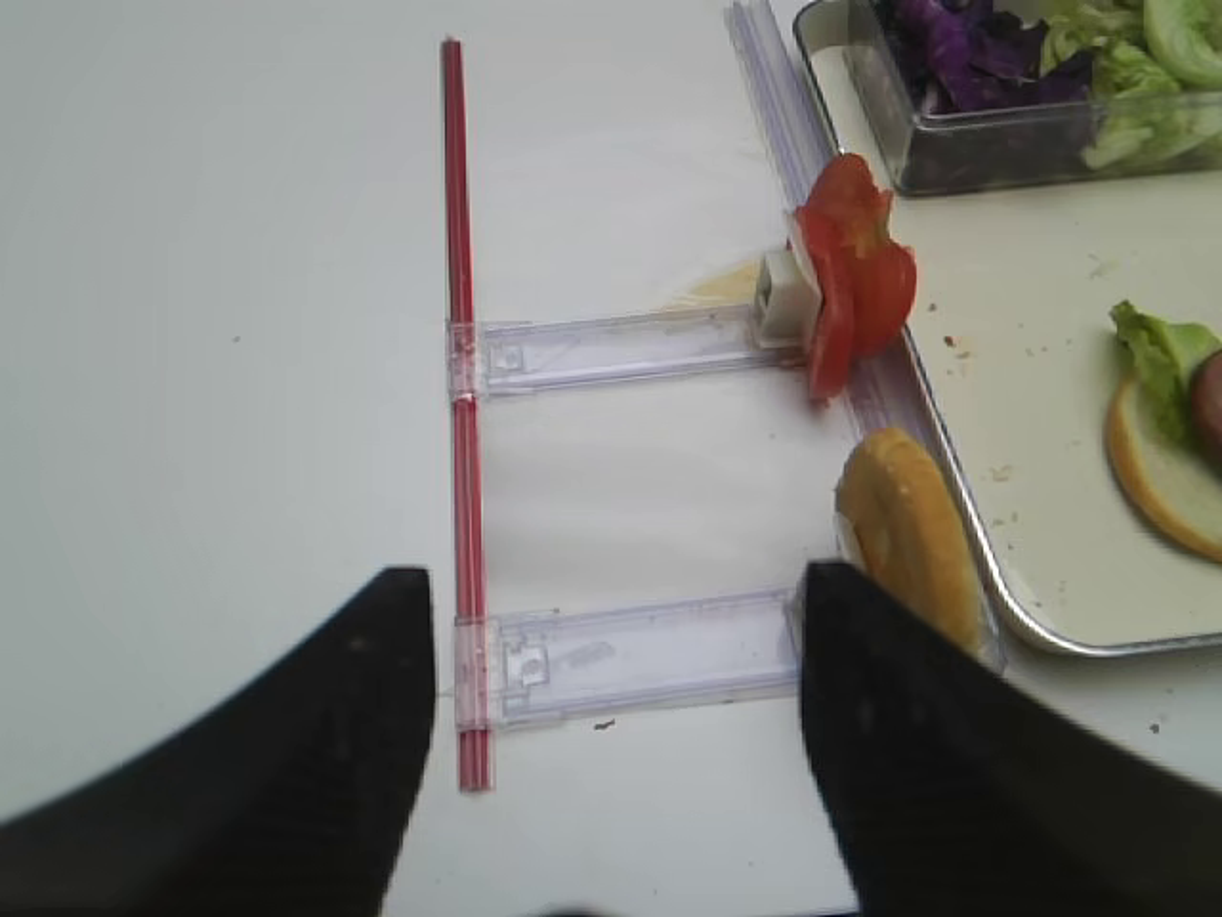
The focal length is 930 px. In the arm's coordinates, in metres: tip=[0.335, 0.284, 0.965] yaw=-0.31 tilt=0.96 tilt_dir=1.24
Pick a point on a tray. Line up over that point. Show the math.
Tray: at (1024, 268)
Where the gripper would land: (597, 871)
Gap right in the picture: about 0.193 m
Gap up in the picture: about 0.243 m
Picture right, in the arm's axes = (cos(yaw), sin(yaw)) = (cos(-0.31), sin(-0.31)) = (0.952, -0.305)
Picture up, in the arm's axes = (-sin(yaw), cos(yaw)) = (0.305, 0.952)
Move = gap right * picture right + gap up * picture up = 0.193 * (0.952, -0.305) + 0.243 * (0.305, 0.952) = (0.258, 0.172) m
New position = tip + move = (0.335, 0.284) + (0.258, 0.172) = (0.593, 0.456) m
Length of the move = sqrt(0.258^2 + 0.172^2) = 0.310 m
Lined up to begin with (within 0.02 m)? 0.310 >= 0.02, so no
